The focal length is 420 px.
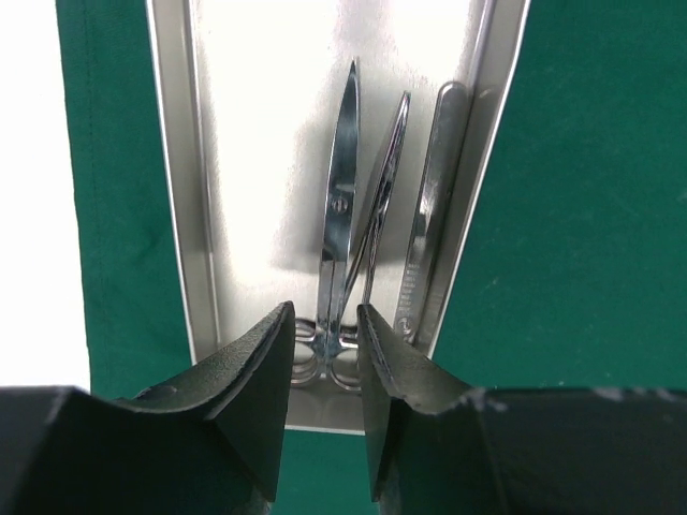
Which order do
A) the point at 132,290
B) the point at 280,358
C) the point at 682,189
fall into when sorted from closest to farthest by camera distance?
the point at 280,358, the point at 682,189, the point at 132,290

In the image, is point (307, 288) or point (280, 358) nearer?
point (280, 358)

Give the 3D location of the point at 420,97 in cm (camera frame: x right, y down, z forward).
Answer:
(2.5, -5.2, 13.3)

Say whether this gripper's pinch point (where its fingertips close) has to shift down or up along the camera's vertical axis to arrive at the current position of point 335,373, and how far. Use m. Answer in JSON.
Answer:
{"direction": "down", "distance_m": 0.034}

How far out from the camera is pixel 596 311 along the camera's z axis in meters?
0.174

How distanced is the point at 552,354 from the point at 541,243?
60 mm

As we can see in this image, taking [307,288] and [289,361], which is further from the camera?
[307,288]

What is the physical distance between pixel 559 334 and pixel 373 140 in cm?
11.7

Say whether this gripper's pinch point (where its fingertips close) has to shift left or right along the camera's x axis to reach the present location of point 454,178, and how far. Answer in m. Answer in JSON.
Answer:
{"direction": "right", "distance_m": 0.044}

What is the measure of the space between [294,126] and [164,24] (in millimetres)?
46

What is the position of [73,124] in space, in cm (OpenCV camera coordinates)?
(-8.9, -4.5, 13.8)

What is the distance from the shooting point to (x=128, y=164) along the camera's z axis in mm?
145

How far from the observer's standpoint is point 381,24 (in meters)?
0.123

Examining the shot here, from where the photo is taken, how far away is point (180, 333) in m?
0.185

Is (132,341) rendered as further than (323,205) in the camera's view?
Yes

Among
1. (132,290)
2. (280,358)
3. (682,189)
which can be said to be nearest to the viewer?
(280,358)

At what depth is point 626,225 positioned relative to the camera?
6.05 inches

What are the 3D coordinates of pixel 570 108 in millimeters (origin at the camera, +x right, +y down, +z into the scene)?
(73, -49, 133)

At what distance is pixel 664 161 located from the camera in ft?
0.463

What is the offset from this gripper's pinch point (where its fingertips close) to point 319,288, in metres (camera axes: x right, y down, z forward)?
(-0.004, -0.007, 0.022)

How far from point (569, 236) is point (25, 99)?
196 millimetres

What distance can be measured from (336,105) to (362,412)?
0.412 ft

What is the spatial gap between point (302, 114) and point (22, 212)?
11.5cm

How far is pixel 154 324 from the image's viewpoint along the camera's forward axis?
18.2 centimetres

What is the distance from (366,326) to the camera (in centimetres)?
11.7

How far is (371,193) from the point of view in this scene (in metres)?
0.150

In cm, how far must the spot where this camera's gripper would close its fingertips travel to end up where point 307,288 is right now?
2.5
